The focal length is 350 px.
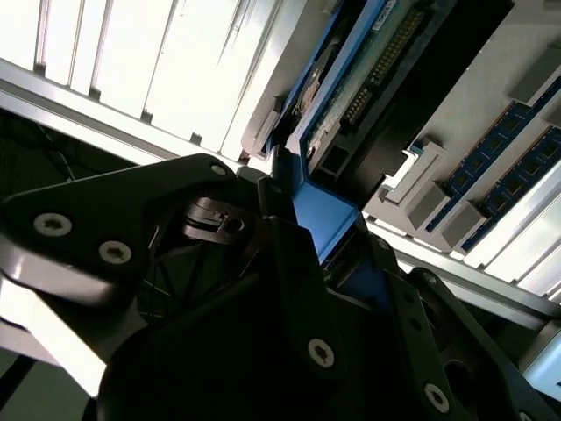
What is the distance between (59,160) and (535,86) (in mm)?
1311

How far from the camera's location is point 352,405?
0.07 m

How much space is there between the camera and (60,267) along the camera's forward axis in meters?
0.06

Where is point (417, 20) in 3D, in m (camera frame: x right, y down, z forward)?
(0.043, -0.058, 0.106)

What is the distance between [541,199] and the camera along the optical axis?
284 mm

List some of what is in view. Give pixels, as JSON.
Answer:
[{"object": "exposed circuit board", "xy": [372, 61]}]

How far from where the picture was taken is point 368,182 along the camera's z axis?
4.91 inches

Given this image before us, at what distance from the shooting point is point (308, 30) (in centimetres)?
22.6

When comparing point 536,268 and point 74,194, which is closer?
point 74,194

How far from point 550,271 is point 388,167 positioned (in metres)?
0.30

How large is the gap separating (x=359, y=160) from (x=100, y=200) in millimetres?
84

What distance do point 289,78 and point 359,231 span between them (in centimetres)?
15.0

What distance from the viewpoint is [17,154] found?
115.5 cm

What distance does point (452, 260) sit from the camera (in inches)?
12.45

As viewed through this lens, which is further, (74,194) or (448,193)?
(448,193)

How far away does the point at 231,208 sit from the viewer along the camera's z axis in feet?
0.35

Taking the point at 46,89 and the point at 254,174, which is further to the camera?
the point at 46,89

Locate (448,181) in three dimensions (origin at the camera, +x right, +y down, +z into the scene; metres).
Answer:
(0.131, -0.021, 0.267)
